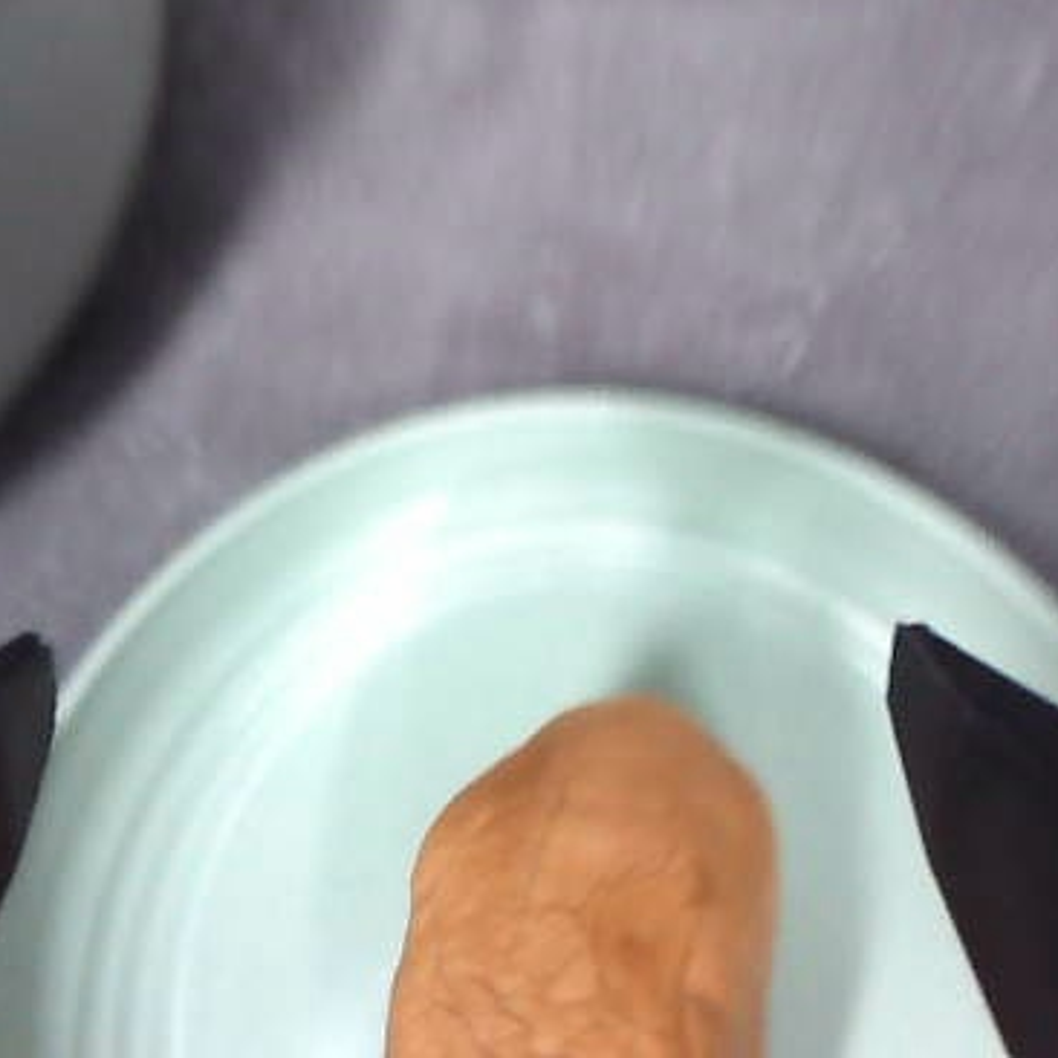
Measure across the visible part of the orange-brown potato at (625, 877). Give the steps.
True span ≈ 5.1 cm
Edge pixels: (414, 877), (776, 877)
Apparent span = 776 − 414 = 362 px
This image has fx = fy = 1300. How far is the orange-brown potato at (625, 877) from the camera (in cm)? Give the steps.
Distance = focal length × true span ÷ apparent span = 1300 × 5.1 ÷ 362 = 18.3 cm
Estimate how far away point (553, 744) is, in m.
0.188
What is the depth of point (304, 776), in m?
0.237
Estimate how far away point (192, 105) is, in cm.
30.8
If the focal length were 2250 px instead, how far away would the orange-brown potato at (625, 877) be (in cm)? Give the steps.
Distance = focal length × true span ÷ apparent span = 2250 × 5.1 ÷ 362 = 31.7 cm
